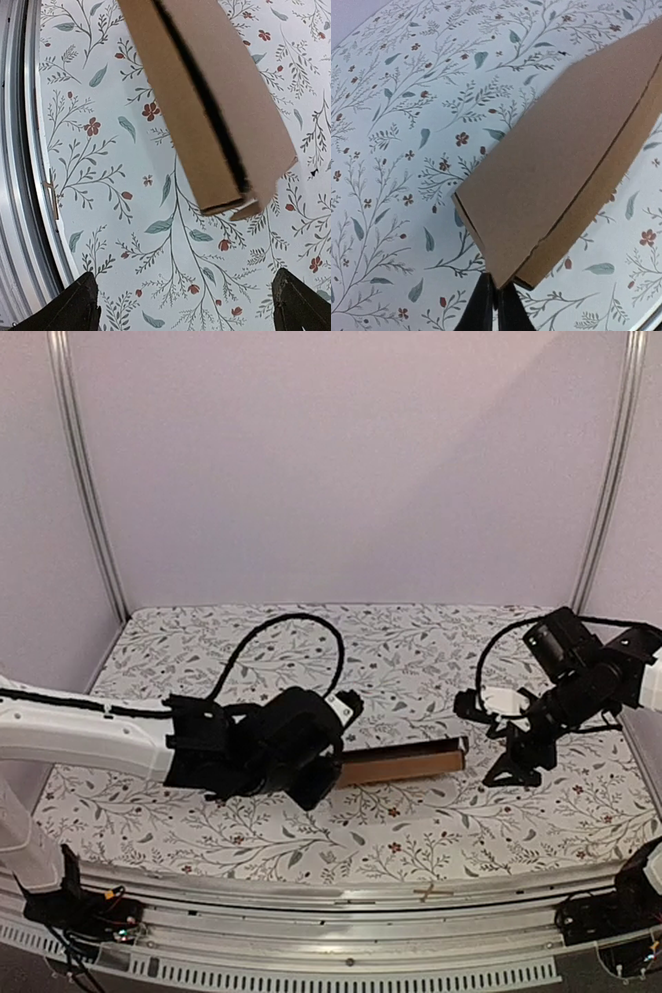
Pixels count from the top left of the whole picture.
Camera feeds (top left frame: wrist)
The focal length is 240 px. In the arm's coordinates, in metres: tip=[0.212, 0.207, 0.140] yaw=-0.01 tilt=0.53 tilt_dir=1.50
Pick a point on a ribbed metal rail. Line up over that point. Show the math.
Ribbed metal rail: at (3, 172)
Going straight down, the gripper lands at: (180, 231)
Error right in the image ≈ -0.209 m
Error up in the image ≈ 0.061 m
Image right, in the arm's axes = (cos(yaw), sin(yaw)) = (cos(-0.01), sin(-0.01)) = (1.000, -0.010)
Image up, in the arm's axes = (-sin(yaw), cos(yaw)) = (0.010, 1.000)
Move = error right × image right + error up × image up = -0.209 × (1.000, -0.010) + 0.061 × (0.010, 1.000) = (-0.208, 0.063) m
Goal = tip + move = (0.212, 0.207) + (-0.208, 0.063) = (0.004, 0.270) m
Length of the move = √((-0.208)² + 0.063²) = 0.217 m
Lined up to begin with (within 0.02 m)? 0.217 ≥ 0.02, so no
